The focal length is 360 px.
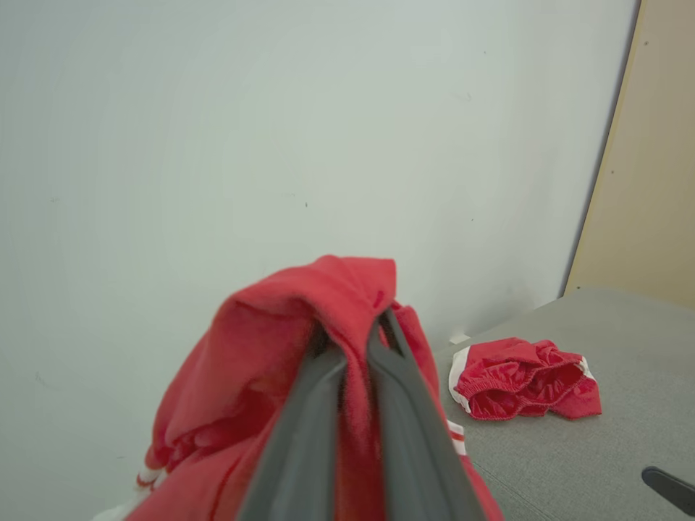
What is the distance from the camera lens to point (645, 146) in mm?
1227

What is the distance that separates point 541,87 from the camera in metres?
1.04

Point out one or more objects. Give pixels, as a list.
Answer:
- cloth [260, 377]

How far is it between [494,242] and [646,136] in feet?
2.34

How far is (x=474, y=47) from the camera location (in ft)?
2.69

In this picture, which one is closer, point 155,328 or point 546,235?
point 155,328

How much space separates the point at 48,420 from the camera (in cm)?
47.1

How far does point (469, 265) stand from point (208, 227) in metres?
0.77

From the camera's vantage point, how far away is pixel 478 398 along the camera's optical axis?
1.646 feet

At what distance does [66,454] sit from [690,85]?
1.86 metres

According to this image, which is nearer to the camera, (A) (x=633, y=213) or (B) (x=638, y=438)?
(B) (x=638, y=438)

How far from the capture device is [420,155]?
0.81 metres

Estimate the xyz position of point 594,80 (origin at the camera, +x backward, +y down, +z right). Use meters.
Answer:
(-1.250, -0.645, 0.884)

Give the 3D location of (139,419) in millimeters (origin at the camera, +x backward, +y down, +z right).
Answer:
(-554, 259, -339)

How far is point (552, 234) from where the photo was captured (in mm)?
1381

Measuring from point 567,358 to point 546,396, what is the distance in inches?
2.46

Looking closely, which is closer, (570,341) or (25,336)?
(25,336)

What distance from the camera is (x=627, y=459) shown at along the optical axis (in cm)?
42.0
